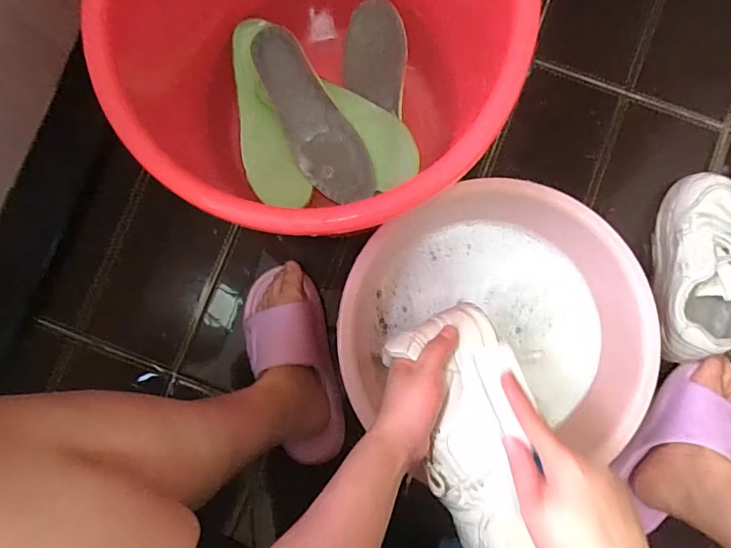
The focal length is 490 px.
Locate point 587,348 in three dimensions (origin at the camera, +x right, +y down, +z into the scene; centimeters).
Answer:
(27.2, 9.1, 60.0)

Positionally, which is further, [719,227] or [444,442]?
[719,227]

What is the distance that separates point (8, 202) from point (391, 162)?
42.2 cm

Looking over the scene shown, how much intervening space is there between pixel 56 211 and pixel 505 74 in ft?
1.789

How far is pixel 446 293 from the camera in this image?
62.2 centimetres

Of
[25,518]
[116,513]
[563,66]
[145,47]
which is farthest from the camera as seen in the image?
[563,66]

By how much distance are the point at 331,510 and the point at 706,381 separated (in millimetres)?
532

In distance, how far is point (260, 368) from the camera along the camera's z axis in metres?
0.601

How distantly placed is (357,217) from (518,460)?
0.228m

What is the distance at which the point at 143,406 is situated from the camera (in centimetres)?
34.4

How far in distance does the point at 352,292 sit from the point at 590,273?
0.292m

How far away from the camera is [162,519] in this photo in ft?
1.000

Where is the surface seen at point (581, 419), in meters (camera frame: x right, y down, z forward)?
(0.255, 0.172, 0.576)

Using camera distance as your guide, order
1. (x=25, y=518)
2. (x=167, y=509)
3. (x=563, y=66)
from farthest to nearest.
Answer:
(x=563, y=66)
(x=167, y=509)
(x=25, y=518)

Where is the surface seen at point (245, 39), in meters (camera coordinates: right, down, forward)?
(-0.139, -0.271, 0.564)

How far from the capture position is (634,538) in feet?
1.067

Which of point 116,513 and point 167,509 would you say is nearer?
point 116,513

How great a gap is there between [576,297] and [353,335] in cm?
28.8

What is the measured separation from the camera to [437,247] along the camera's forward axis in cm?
62.7

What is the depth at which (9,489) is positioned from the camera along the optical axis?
0.249 meters

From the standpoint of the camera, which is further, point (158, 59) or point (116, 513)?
point (158, 59)

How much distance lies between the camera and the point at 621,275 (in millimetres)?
550

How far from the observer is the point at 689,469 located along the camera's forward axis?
0.574 metres
